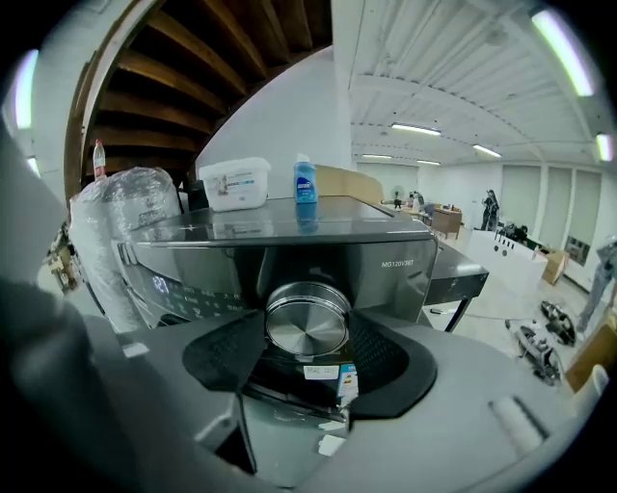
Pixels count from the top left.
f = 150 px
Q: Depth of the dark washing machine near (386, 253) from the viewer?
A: Roughly 91 mm.
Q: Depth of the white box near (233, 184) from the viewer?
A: Roughly 282 mm.
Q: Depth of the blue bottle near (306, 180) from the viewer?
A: Roughly 311 mm.
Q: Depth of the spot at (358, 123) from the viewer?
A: Roughly 3017 mm.
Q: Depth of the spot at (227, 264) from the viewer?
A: Roughly 100 mm.
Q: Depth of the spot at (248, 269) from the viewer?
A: Roughly 100 mm.
